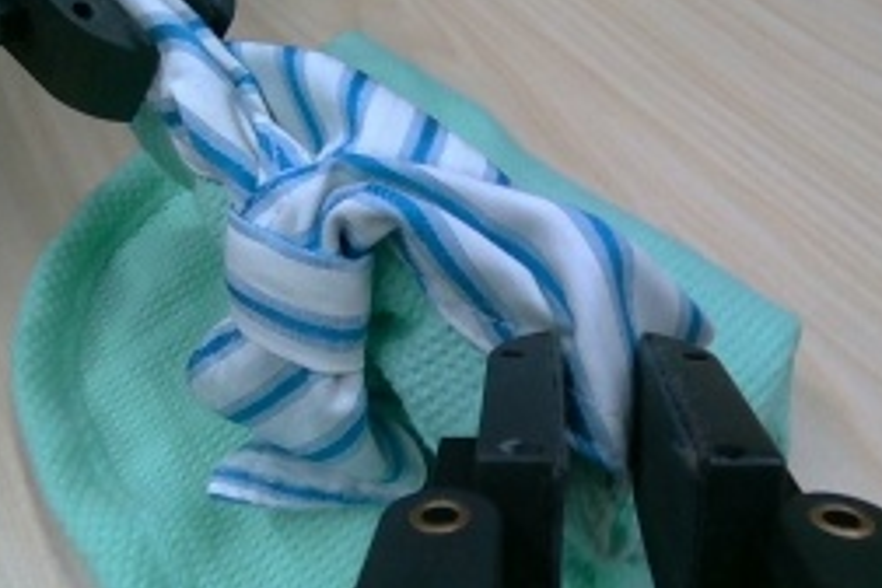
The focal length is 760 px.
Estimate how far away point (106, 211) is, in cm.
19.0
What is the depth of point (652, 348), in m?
0.093
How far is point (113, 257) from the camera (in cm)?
18.7
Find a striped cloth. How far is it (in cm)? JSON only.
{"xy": [344, 169], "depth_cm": 9.6}
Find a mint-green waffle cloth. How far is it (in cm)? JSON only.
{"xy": [190, 554], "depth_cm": 12.9}
